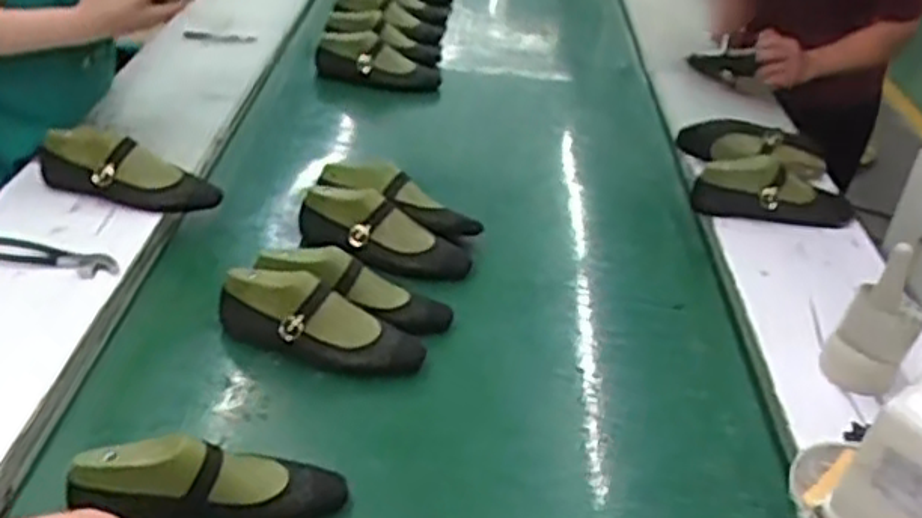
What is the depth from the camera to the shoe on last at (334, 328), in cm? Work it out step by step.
Opposite edges: (220, 289), (424, 359)
Real size parallel to the image plane ≈ 26.8 cm
Size in the image = √((424 − 220)² + (359 − 289)²) = 216 px
Focal length ≈ 880 px
Distance = focal length × real size ÷ size in the image = 880 × 26.8 ÷ 216 = 109.2 cm
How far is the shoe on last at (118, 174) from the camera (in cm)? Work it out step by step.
Opposite edges: (39, 149), (223, 195)
Real size parallel to the image plane ≈ 27.9 cm
Size in the image = √((223 − 39)² + (195 − 149)²) = 190 px
Distance = focal length × real size ÷ size in the image = 880 × 27.9 ÷ 190 = 129.2 cm
